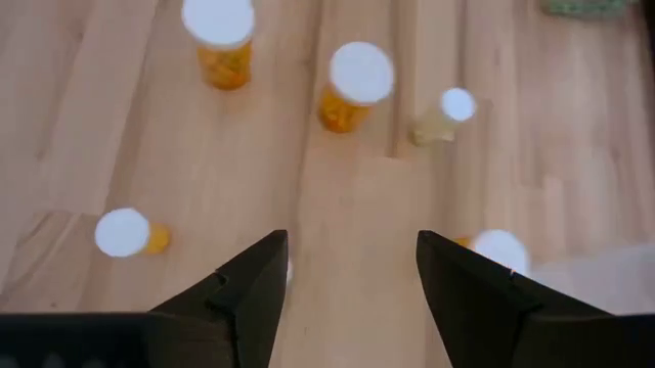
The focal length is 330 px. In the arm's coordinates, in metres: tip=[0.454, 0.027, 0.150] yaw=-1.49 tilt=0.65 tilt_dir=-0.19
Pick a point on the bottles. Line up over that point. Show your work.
Bottles: at (346, 91)
Where the gripper would land: (300, 262)
Error right in the image ≈ 0.021 m
Error up in the image ≈ 0.110 m
Image right, in the arm's axes = (cos(yaw), sin(yaw)) = (cos(-1.49), sin(-1.49)) = (0.081, -0.997)
Image up, in the arm's axes = (-sin(yaw), cos(yaw)) = (0.997, 0.081)
Move = error right × image right + error up × image up = 0.021 × (0.081, -0.997) + 0.110 × (0.997, 0.081) = (0.111, -0.012) m
Goal = tip + move = (0.454, 0.027) + (0.111, -0.012) = (0.565, 0.015) m
Length of the move = √(0.111² + (-0.012)²) = 0.112 m
Lined up before moving (within 0.02 m)? 0.112 ≥ 0.02, so no
